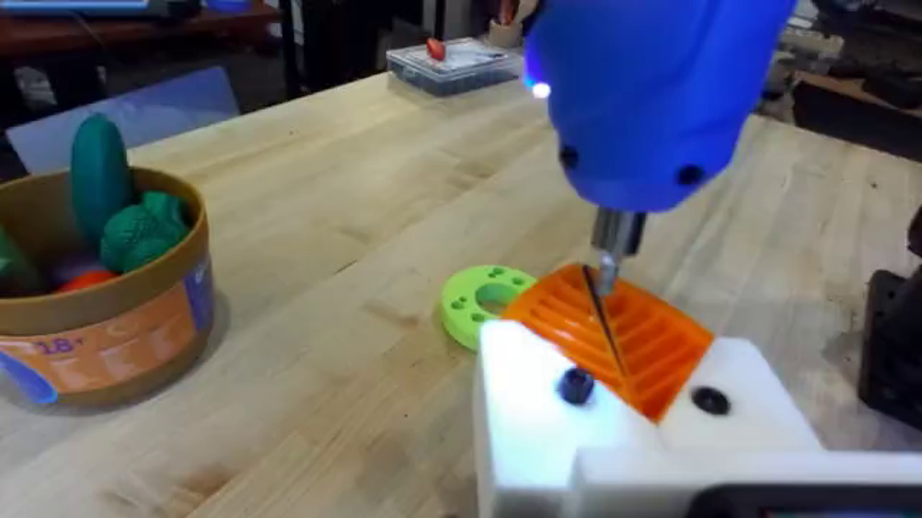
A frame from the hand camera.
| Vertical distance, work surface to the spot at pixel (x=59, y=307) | 3.6 inches. |
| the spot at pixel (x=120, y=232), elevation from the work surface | 3.6 inches. |
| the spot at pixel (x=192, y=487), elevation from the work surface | 0.0 inches. |
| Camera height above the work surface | 11.2 inches. |
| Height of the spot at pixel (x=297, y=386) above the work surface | 0.0 inches. |
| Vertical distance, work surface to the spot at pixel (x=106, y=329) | 2.8 inches. |
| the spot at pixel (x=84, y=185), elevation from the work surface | 4.1 inches. |
